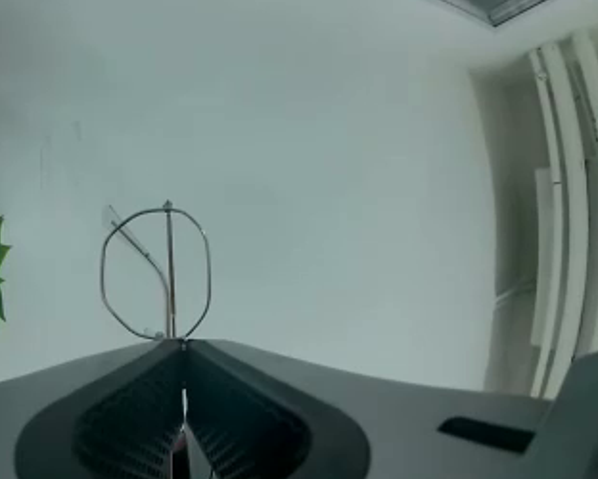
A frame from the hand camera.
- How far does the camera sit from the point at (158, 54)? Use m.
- approximately 0.466 meters
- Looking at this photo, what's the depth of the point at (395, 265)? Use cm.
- approximately 80.0 centimeters
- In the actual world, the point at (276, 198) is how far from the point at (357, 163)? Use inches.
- approximately 9.3 inches
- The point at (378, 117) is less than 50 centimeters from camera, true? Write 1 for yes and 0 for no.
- 0
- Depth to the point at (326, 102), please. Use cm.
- approximately 68.1 centimeters
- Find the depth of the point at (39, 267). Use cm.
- approximately 41.1 centimeters
